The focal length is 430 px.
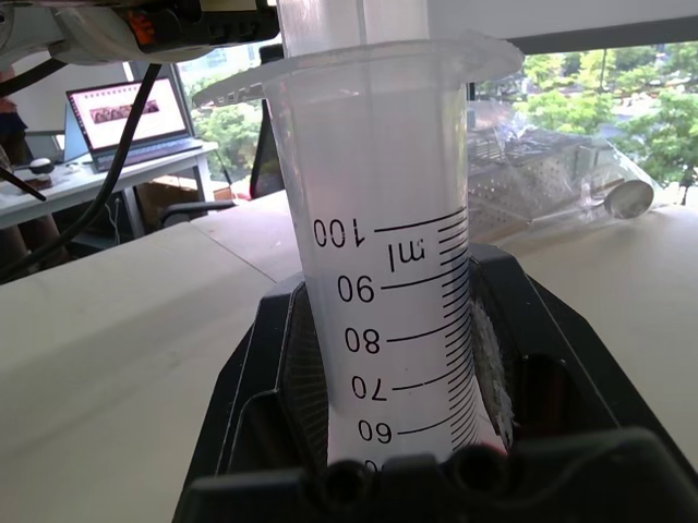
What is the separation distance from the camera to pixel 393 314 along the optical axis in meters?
0.077

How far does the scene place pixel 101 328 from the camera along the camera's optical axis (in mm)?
389

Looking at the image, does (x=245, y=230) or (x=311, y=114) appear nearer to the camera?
(x=311, y=114)

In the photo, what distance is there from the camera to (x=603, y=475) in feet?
0.184

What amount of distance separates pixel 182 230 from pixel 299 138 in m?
0.582

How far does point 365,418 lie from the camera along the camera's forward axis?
8.6 centimetres

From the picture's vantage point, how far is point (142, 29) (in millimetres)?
123

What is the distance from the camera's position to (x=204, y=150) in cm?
115.1

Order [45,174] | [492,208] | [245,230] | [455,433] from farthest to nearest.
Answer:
1. [45,174]
2. [245,230]
3. [492,208]
4. [455,433]

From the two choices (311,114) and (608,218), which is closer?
(311,114)

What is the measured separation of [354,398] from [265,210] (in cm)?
59.5

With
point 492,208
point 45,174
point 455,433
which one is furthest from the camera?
point 45,174

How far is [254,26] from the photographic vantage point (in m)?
0.132

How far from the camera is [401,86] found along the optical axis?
0.067 metres

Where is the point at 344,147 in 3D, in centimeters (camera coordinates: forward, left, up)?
(7.0, 0.0, 1.8)

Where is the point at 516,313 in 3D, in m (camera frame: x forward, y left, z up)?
(0.066, -0.027, -0.008)

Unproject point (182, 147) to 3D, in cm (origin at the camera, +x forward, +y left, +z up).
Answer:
(117.2, 43.9, 31.0)

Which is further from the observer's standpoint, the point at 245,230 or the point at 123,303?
the point at 245,230

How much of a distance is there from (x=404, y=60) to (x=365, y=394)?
2.36 inches

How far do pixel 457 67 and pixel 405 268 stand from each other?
34 mm

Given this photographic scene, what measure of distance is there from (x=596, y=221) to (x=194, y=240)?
1.554 feet

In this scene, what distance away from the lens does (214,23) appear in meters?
0.123
